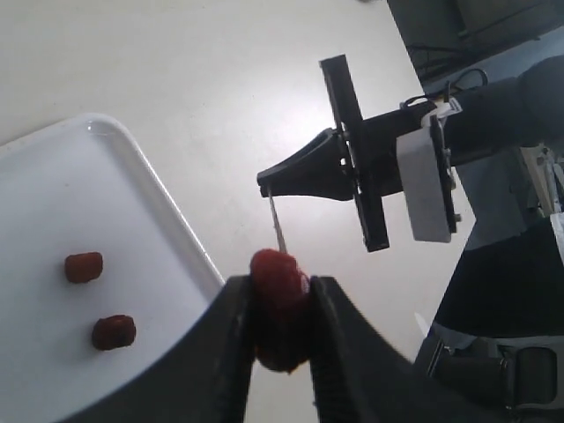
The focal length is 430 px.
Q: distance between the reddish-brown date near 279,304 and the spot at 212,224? ~30.7cm
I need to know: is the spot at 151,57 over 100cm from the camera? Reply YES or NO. NO
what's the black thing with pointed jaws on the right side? a robot arm's gripper
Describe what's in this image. A wrist camera view shows a dark reddish-brown lump close to the lens between blurry dark gripper fingers, with two similar pieces on a white tray at left and a black robot gripper reaching in from the right over a pale table.
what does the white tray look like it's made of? It looks like smooth white plastic.
